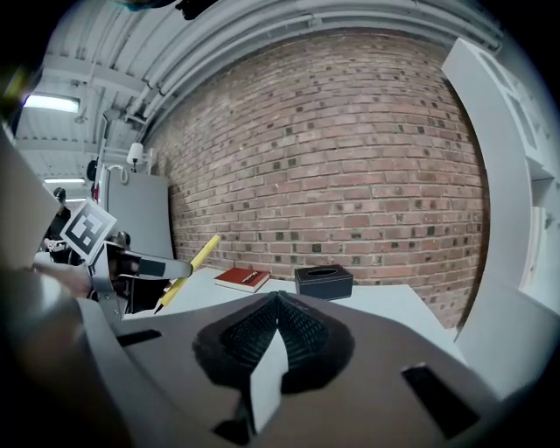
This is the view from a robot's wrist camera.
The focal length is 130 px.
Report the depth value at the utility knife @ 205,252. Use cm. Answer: 20.3 centimeters
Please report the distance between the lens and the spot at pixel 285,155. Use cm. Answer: 59.5 centimeters
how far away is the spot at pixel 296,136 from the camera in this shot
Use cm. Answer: 56.8 centimeters
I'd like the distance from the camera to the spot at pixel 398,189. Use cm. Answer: 43.1 centimeters
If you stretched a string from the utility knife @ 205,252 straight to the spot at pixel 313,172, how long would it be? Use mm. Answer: 528 millimeters
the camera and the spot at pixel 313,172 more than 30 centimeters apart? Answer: yes
